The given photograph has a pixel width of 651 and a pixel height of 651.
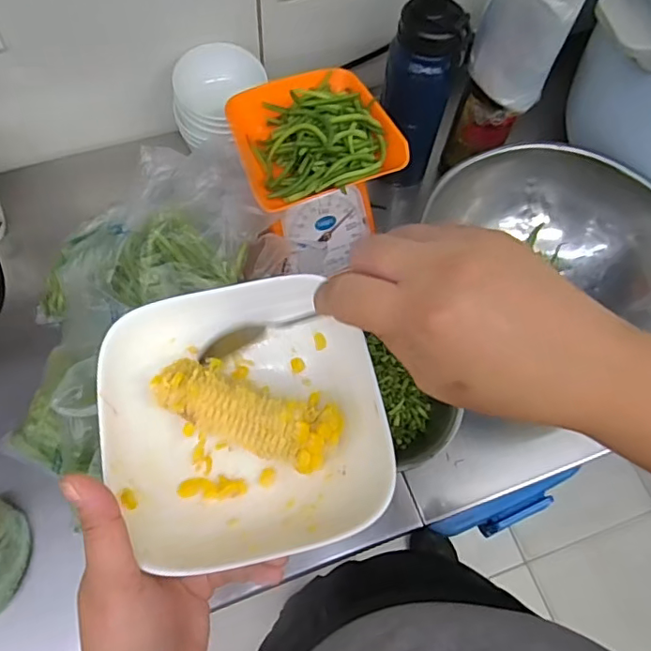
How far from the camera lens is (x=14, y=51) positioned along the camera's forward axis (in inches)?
27.51

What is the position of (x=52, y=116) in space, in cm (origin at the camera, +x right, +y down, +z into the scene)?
(-39.8, -30.3, 76.9)

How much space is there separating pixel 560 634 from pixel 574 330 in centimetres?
23.4

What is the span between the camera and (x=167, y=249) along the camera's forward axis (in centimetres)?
54.5

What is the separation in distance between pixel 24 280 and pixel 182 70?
0.36m

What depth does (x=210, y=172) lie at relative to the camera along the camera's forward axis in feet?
1.74

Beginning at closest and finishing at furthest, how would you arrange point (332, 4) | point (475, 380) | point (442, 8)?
point (475, 380)
point (442, 8)
point (332, 4)

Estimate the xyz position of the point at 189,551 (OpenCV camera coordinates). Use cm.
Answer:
(-7.0, 11.6, 26.4)

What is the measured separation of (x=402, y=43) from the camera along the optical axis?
0.57 metres

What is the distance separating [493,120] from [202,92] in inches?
13.67

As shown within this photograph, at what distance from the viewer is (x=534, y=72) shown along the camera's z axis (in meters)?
0.57

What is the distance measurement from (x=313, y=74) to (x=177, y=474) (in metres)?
0.45

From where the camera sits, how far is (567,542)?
4.231 ft

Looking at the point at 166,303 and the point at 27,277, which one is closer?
the point at 166,303

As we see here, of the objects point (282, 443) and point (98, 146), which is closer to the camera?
point (282, 443)

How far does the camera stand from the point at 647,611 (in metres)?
1.44

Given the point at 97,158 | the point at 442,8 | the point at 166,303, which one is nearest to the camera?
the point at 166,303

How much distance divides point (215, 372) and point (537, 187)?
0.53 m

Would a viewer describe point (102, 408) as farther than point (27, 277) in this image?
No

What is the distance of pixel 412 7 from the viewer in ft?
1.78

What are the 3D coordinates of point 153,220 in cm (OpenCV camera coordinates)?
(-17.7, -10.7, 54.0)

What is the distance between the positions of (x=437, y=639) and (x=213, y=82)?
2.007 ft

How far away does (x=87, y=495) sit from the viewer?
0.24m
